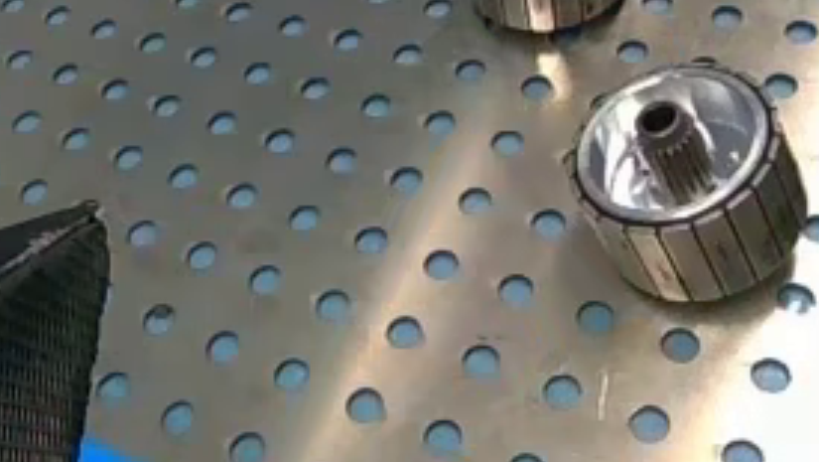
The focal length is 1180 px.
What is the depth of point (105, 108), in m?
0.27
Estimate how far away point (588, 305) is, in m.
0.21
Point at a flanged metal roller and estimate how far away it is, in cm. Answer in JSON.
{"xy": [683, 168], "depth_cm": 19.8}
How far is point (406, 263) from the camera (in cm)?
22.8
